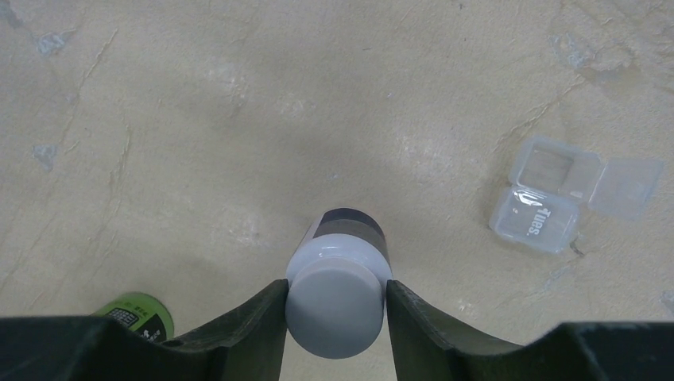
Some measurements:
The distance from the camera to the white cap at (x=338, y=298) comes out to 5.2 inches.
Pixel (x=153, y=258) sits 9.1 inches from the camera.
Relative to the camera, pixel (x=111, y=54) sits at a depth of 8.3 inches.
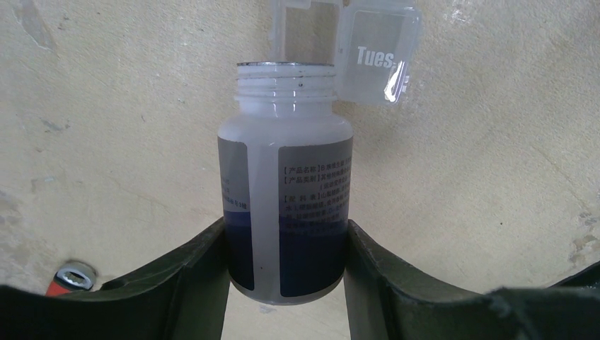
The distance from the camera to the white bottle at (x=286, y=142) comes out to 3.5 inches.
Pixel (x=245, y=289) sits 4.5 inches from the camera.
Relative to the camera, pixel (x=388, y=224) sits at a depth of 8.3 inches.
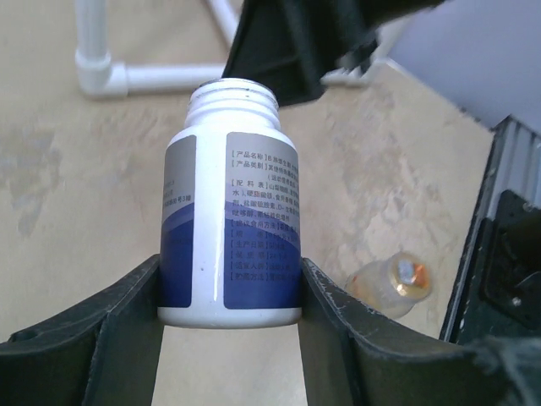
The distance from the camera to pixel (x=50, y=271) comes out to 11.1 inches.
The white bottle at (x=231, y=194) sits 4.5 inches from the camera.
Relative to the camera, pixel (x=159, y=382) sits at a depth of 10.7 inches.
